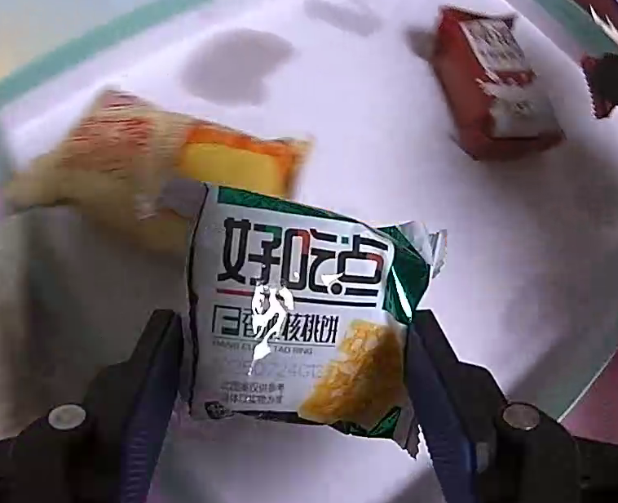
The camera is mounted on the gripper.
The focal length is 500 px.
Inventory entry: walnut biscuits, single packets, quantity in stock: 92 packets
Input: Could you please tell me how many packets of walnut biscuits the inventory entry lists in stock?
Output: 92 packets
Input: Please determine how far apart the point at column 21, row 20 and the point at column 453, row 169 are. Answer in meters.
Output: 0.235 metres
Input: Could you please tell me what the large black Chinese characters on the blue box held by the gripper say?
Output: It is actually a white and green packet rather than a blue box, and the large characters read 好吃点.
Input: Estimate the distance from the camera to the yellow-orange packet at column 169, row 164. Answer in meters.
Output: 0.156 metres
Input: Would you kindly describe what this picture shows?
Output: A black two-fingered gripper is holding a snack packet with Chinese writing above a white surface, with a few other packaged items lying around it.
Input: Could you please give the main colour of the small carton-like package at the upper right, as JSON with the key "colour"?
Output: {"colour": "red"}
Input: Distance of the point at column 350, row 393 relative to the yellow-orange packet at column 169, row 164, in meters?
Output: 0.092 metres
